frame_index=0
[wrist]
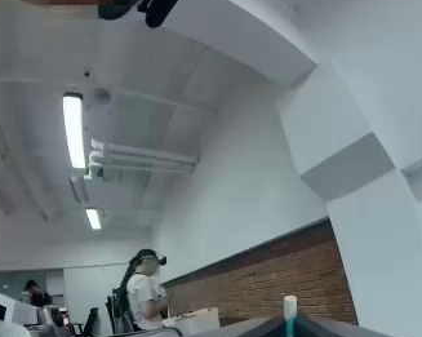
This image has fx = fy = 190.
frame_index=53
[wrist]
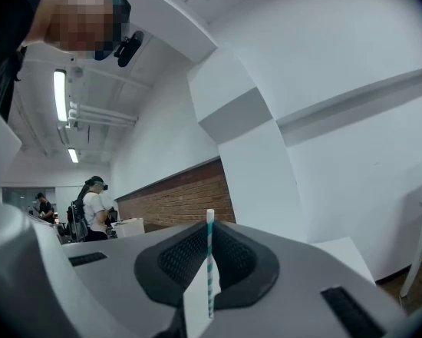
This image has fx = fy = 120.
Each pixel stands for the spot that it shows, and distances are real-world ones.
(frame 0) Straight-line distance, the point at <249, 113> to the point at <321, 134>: 1.08 metres.
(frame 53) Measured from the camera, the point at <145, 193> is 1.98 metres away.
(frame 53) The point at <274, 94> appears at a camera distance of 0.57 metres.
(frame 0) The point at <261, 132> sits 1.59 metres from the camera.
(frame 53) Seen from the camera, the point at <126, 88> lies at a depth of 1.52 metres.
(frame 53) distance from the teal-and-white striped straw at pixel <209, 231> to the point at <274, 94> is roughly 0.79 metres
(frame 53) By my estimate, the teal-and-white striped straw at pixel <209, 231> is 0.10 metres from the camera.
